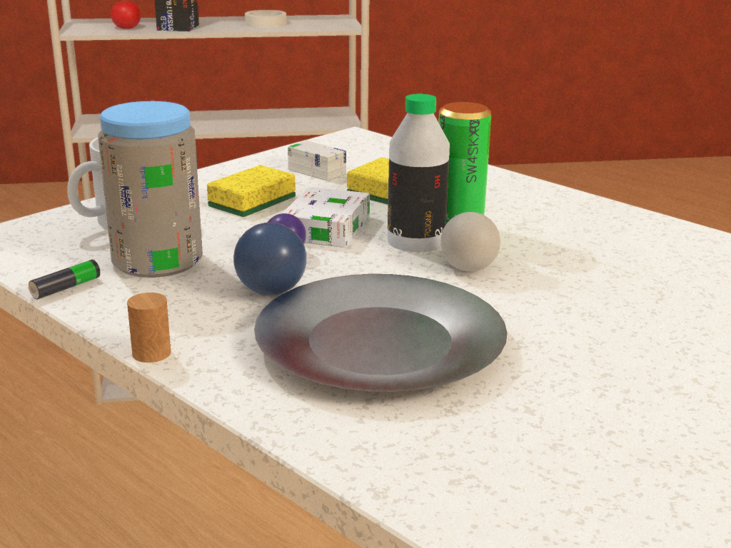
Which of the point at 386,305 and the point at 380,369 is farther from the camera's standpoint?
the point at 386,305

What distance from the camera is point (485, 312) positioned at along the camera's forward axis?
840mm

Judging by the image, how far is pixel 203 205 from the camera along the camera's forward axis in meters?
1.114

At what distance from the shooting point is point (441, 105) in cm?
405.7

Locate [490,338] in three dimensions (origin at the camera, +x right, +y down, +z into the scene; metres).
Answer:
(0.102, 0.053, 0.800)

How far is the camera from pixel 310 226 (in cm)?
100.5

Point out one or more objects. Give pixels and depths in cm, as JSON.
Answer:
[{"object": "ball", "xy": [270, 258], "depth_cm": 86.1}, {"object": "box", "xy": [330, 215], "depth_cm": 101.1}]

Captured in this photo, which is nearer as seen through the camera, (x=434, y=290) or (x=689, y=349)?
(x=689, y=349)

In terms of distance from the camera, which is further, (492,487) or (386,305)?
(386,305)

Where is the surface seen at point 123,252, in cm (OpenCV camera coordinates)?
(-22.8, -2.0, 92.4)

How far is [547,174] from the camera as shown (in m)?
4.096

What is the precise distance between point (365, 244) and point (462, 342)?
0.237m

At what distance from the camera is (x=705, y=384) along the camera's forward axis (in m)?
0.764

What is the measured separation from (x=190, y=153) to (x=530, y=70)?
333.5 cm

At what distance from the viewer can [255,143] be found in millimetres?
4003

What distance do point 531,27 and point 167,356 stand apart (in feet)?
11.349

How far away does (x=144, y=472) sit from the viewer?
218.5 centimetres

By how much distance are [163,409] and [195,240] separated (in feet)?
0.743
